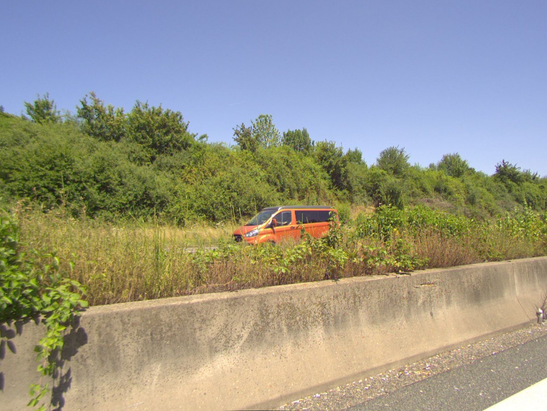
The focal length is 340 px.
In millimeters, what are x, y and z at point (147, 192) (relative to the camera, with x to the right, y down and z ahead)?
(-8771, -857, 23253)

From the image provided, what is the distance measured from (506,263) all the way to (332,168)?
104ft

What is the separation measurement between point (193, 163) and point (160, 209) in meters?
5.34

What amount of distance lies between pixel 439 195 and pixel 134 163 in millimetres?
37835

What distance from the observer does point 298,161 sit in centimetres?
3440

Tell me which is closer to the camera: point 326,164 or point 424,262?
point 424,262

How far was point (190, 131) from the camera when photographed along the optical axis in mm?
30966

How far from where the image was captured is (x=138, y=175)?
23.6 meters

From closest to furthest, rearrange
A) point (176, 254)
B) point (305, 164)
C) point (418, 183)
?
point (176, 254)
point (305, 164)
point (418, 183)

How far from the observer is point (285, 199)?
1162 inches

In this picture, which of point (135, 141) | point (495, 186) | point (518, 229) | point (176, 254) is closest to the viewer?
point (518, 229)

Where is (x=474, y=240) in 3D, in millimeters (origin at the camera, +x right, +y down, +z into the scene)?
(2823, 474, 4798)

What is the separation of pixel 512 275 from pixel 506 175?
62180 mm

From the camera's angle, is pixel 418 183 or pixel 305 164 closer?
pixel 305 164

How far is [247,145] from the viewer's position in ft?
100

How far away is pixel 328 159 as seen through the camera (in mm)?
36530

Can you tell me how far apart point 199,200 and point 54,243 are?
903 inches

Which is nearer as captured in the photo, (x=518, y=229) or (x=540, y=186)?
(x=518, y=229)

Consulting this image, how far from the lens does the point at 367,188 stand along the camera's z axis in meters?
40.1

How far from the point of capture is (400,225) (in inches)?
198

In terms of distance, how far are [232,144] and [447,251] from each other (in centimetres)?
2633

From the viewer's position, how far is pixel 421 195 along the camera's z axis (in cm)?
4335

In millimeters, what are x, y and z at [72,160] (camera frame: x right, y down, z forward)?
(-12604, -2724, 20848)
